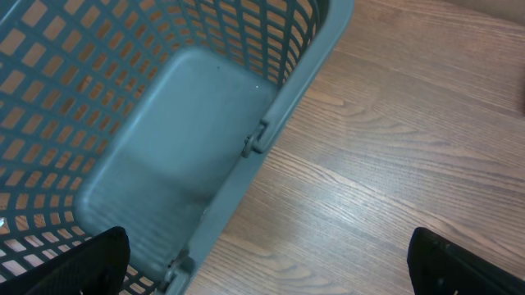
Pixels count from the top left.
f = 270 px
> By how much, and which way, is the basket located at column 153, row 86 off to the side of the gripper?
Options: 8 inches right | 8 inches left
8 inches left
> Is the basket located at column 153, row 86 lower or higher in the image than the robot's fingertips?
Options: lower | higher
higher
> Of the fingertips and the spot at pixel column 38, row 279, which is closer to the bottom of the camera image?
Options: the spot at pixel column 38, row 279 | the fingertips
the spot at pixel column 38, row 279
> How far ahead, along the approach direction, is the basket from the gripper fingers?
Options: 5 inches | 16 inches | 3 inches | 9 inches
16 inches
